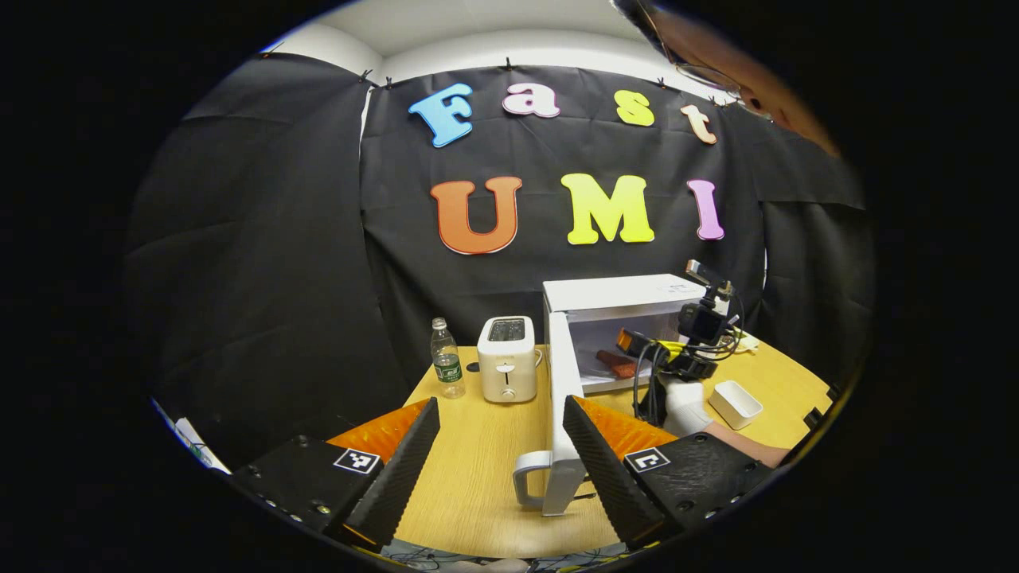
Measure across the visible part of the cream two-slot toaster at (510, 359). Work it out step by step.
True size ≈ 11.9 cm
Endpoints: (478, 363), (537, 357)
Size in pixels = √((537 - 478)² + (363 - 357)²) = 59 px
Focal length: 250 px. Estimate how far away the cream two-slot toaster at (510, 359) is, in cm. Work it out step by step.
Depth = focal length · true size / size in pixels = 250 · 11.9 / 59 = 50.4 cm
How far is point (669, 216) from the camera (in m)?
0.812
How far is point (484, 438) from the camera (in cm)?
40.3
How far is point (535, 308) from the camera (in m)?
0.855
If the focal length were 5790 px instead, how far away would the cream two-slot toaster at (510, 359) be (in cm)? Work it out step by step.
Depth = focal length · true size / size in pixels = 5790 · 11.9 / 59 = 1167.8 cm
